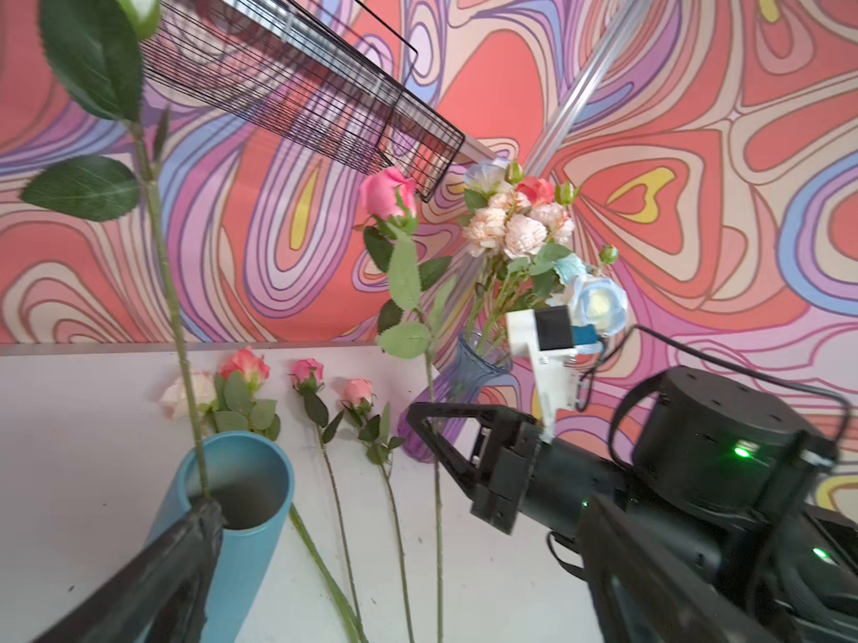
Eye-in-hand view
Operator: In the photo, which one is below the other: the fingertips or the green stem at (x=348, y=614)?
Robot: The green stem at (x=348, y=614).
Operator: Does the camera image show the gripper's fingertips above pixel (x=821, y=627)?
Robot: Yes.
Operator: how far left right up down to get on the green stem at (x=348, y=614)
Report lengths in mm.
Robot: 51 millimeters left; 366 millimeters down.
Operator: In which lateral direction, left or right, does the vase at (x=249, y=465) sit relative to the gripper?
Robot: Left.
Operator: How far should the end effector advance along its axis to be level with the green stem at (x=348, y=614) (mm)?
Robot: Approx. 156 millimeters.
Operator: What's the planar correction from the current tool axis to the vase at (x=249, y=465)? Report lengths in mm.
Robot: 105 millimeters left; 119 millimeters down.
